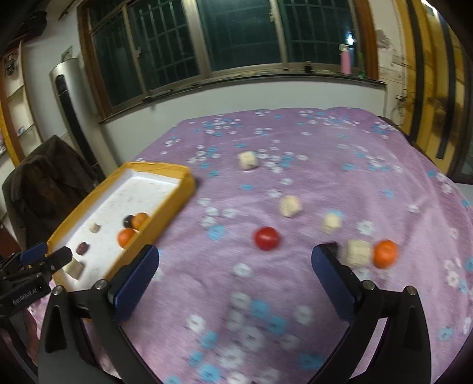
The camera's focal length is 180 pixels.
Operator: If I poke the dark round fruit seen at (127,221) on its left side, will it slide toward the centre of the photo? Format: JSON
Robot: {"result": "yes"}
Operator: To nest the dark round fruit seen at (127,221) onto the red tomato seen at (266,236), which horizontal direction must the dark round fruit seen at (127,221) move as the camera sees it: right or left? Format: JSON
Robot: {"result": "right"}
